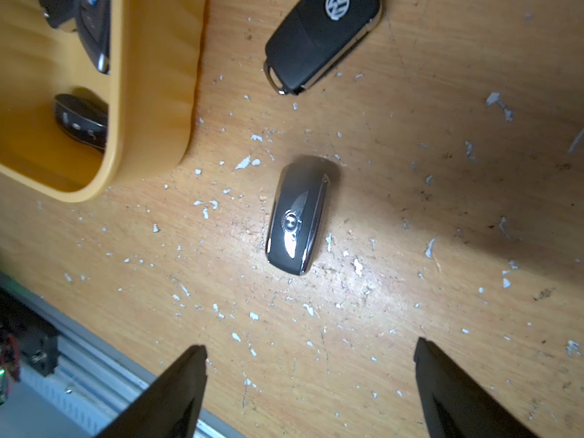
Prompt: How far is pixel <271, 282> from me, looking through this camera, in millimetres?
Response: Roughly 191 mm

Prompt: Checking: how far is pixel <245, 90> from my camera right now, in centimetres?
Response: Roughly 16.6 cm

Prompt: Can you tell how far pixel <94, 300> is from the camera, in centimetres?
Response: Roughly 27.9 cm

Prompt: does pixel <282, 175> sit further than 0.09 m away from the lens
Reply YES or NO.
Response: YES

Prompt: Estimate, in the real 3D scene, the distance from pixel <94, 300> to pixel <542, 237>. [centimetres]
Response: Roughly 38.8 cm

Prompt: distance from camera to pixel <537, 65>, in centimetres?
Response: Roughly 11.0 cm

